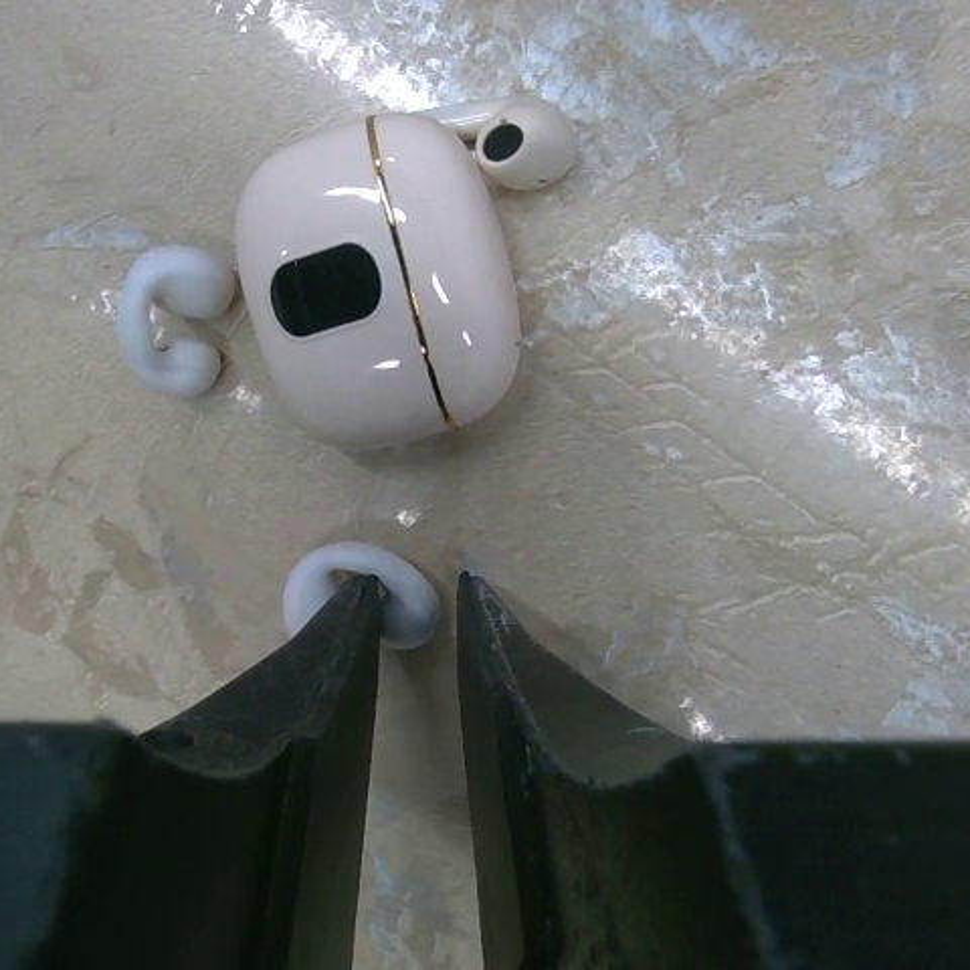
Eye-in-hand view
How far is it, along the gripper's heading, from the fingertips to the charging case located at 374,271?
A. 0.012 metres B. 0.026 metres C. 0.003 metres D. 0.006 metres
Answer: B
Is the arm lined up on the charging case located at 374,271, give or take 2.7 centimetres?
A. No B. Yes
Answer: A
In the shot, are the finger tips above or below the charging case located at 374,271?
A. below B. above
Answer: A
